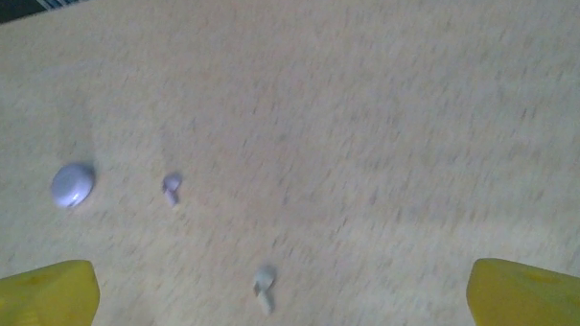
Operator: If the robot finishes with the lavender earbud near (172, 184) and moves on to the paler earbud near (265, 281), is its sideways motion in the image to the right or left?
Robot: right
Operator: If I poke the left side of the paler earbud near (265, 281), as seen in the image, does it move closer to the lavender earbud near (172, 184)?
Robot: no
Operator: Would turning the camera left reduce the error in centring the case near (72, 184)?
Robot: yes
Operator: Scanning this photo from top to bottom, which do you reach first, the lavender earbud near (172, 184) or the paler earbud near (265, 281)?
Robot: the lavender earbud
